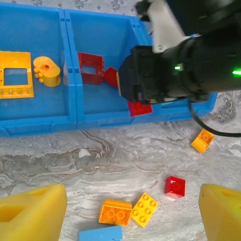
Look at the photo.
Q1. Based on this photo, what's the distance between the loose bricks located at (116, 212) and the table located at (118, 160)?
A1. approx. 0.099 m

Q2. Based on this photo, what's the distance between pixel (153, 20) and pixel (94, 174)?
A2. approx. 0.269 m

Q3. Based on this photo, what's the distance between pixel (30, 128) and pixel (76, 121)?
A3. approx. 0.075 m

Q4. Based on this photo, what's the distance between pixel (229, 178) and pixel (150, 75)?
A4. approx. 0.340 m

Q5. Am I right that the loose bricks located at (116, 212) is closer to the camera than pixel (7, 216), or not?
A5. no

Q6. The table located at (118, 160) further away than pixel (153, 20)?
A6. yes

